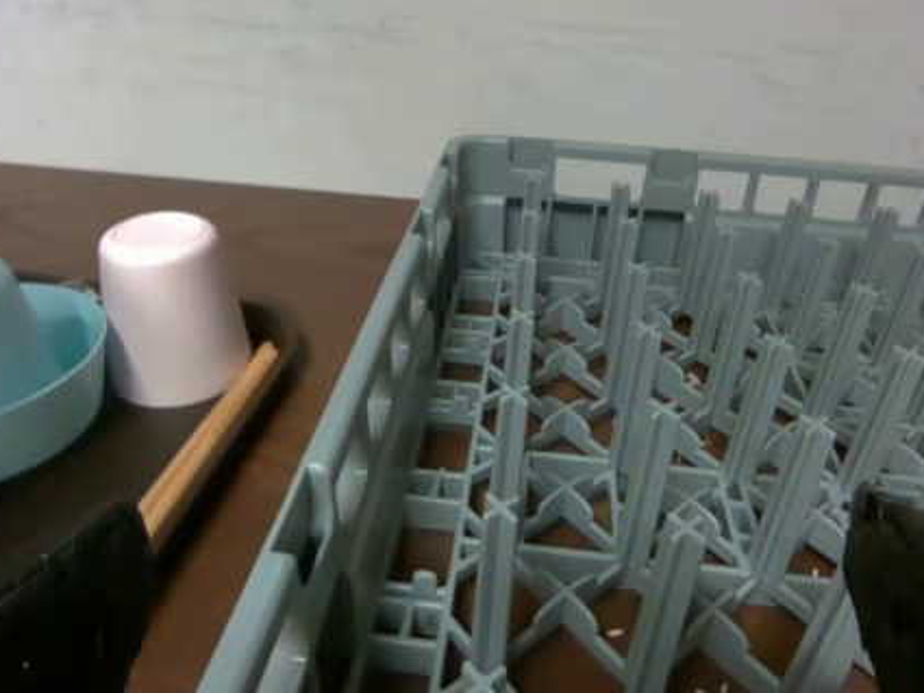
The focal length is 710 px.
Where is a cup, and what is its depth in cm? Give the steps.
Location: (177, 333)
Endpoints: (140, 215), (192, 403)
Size in the image = √((192 − 140)² + (403 − 215)²) = 195 px
Real size ≈ 9.9 cm
Distance from the camera = focal length × real size ÷ size in the image = 710 × 9.9 ÷ 195 = 36.0 cm
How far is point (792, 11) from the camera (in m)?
0.510
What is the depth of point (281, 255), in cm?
51.9
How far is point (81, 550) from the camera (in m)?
0.081
